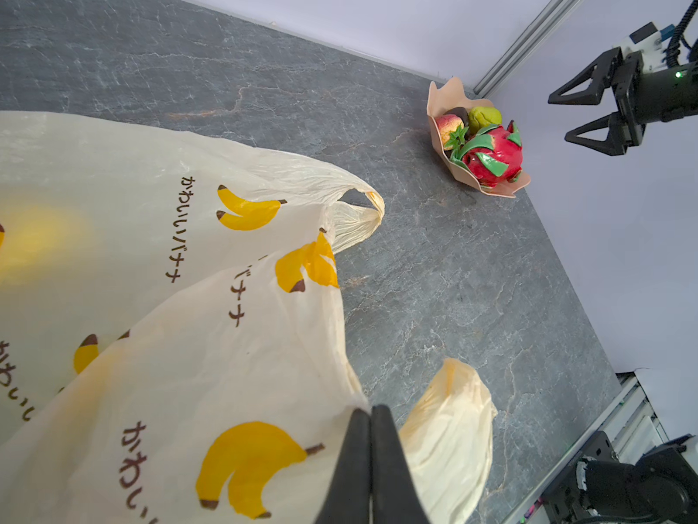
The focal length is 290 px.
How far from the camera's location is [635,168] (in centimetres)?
54.4

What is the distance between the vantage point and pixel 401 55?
61.6cm

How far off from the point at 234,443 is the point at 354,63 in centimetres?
59.8

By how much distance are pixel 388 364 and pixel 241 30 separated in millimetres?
490

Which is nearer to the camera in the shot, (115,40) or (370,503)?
(370,503)

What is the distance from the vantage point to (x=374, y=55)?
0.59 meters

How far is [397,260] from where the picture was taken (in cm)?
41.4

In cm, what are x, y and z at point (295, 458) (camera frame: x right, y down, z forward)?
(-1.8, 6.1, 10.0)

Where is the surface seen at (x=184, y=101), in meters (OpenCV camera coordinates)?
(-0.193, -0.177, 0.356)

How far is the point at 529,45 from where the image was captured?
2.197ft

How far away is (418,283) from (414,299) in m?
0.03

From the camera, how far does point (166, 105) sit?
344mm

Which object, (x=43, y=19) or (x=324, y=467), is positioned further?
(x=43, y=19)

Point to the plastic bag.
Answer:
(122, 236)

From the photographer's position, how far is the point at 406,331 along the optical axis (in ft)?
1.24

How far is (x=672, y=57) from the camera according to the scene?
35.4cm

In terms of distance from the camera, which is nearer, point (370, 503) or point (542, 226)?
point (370, 503)

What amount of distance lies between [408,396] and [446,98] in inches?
20.04
